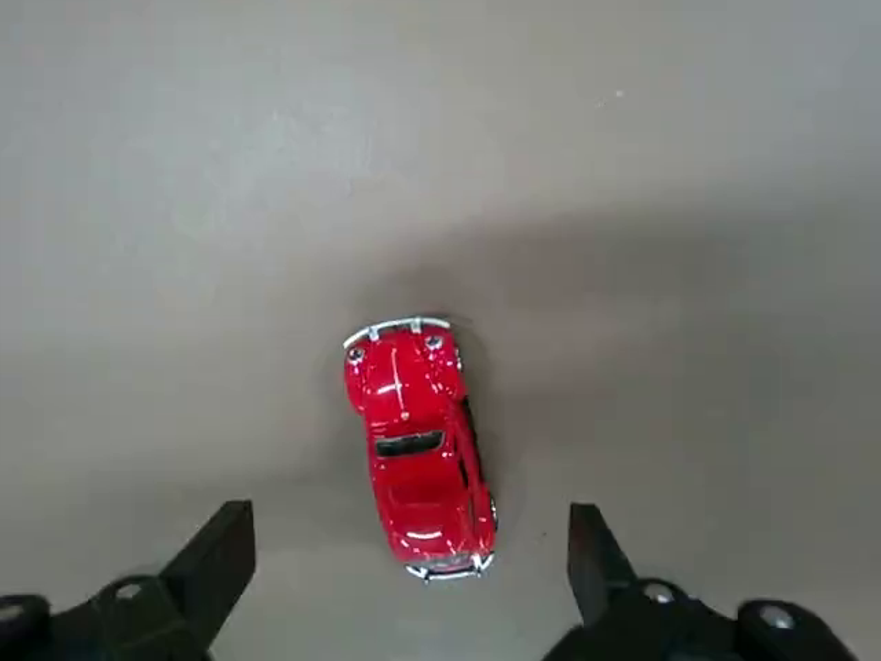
Query: Would you mind estimating how wide the red toy car at (405, 386) is? [inches] Answer in JSON.
Result: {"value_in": 1.6}
Query: I'd like the distance from the camera to the red toy car at (405, 386). [inches] Answer in JSON.
Result: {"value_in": 7.8}
Query: If you measured the red toy car at (405, 386) with a tape, what would you get along its longest side? [inches] Answer in JSON.
Result: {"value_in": 4.5}
